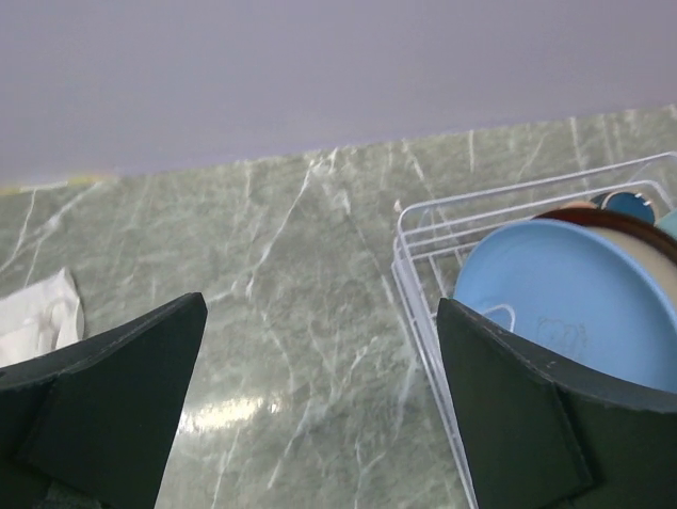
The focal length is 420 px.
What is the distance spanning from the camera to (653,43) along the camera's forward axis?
1.515 ft

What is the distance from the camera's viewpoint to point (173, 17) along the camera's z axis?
0.310m

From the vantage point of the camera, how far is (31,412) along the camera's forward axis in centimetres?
6.6

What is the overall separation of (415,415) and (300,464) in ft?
0.384

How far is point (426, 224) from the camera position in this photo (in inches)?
18.77

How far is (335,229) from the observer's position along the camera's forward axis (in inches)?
18.19

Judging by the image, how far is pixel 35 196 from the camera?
1.440 ft

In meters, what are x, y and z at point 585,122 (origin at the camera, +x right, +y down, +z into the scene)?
(0.334, -0.178, 0.560)

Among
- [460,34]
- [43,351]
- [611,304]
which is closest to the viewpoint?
[611,304]

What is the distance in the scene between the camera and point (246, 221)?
0.455 m

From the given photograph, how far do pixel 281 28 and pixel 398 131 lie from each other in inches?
8.07

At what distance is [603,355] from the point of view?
307 millimetres

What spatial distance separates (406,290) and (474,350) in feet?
1.086

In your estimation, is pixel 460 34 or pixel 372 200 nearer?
pixel 460 34

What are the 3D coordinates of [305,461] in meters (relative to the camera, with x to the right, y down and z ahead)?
(-0.030, 0.188, 0.376)

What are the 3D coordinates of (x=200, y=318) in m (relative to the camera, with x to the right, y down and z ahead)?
(-0.049, 0.023, 0.147)

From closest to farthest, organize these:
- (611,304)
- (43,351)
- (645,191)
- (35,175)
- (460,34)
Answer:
(611,304) < (43,351) < (460,34) < (35,175) < (645,191)

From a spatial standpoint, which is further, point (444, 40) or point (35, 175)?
point (35, 175)

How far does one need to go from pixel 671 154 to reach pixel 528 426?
640 mm

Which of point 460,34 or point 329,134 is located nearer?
point 460,34

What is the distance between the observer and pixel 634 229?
0.296m

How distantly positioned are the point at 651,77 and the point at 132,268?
656 mm

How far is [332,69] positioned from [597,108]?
15.38 inches
